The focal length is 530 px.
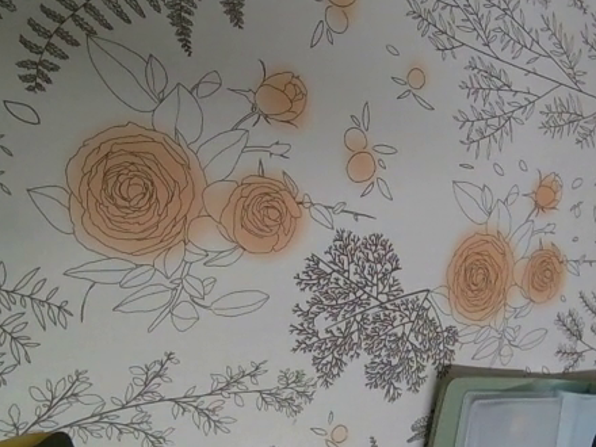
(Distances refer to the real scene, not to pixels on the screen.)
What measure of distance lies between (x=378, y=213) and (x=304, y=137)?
0.136 feet

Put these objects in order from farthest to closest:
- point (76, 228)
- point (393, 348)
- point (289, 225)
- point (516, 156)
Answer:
point (516, 156) > point (393, 348) > point (289, 225) > point (76, 228)

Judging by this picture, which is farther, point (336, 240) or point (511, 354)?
point (511, 354)

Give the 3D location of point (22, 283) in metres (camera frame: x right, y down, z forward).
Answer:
(-0.077, 0.017, 0.149)

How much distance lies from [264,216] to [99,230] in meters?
0.053

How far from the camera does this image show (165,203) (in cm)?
16.5

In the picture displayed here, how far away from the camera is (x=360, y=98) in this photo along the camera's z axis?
195 millimetres

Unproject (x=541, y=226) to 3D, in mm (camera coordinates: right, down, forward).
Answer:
(114, 2, 243)

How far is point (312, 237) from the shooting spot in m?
0.189

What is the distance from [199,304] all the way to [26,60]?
84mm

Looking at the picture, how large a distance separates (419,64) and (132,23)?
106mm

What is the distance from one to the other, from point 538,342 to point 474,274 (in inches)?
2.26

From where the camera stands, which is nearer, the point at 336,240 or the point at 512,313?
the point at 336,240

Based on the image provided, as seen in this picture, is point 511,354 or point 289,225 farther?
point 511,354

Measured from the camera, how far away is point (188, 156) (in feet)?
0.551

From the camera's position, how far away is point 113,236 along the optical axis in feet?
0.521

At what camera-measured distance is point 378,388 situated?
205 mm

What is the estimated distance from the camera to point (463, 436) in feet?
0.713

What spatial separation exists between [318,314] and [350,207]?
41 mm

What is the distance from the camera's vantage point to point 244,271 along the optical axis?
0.178 meters

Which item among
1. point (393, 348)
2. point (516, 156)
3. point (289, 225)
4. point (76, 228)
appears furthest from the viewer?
point (516, 156)

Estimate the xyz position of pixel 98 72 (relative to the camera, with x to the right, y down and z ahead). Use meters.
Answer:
(-0.057, -0.043, 0.156)

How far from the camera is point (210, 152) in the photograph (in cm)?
17.1
